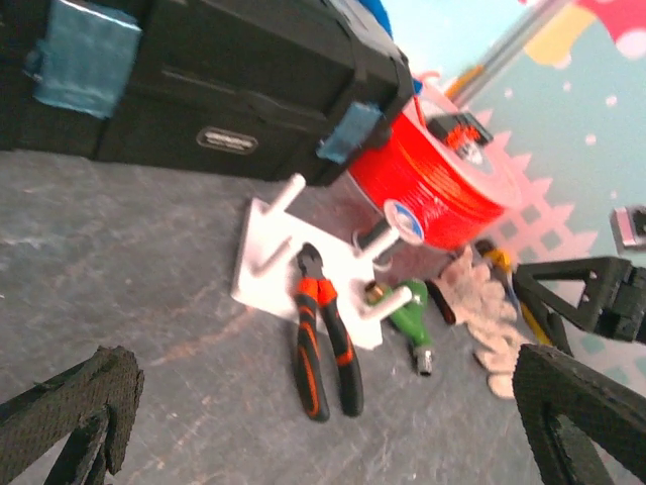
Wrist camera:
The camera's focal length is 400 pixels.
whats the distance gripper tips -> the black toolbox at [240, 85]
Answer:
29.4 centimetres.
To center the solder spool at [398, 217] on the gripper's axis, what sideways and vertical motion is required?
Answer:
Right: 7.9 centimetres / down: 10.5 centimetres.
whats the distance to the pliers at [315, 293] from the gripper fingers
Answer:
26.7 centimetres.
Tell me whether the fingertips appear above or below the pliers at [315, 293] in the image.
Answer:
Below.
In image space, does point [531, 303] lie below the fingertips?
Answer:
No.
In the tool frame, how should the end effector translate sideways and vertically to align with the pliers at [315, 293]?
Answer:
Left: 1.6 centimetres / down: 12.3 centimetres.
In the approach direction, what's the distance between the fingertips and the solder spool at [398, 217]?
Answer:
38.0 centimetres.
